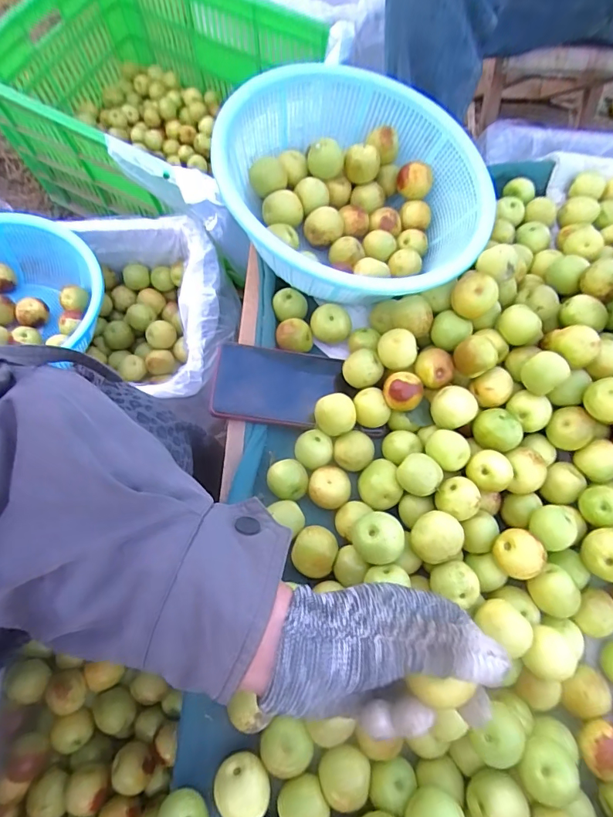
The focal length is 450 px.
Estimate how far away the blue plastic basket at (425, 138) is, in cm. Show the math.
Edges: (217, 184), (493, 184)
True size ~ 27.0 cm
Size in the image = 493 - 217 = 276 px
Depth = focal length * true size / size in the image = 450 * 27.0 / 276 = 44.0 cm
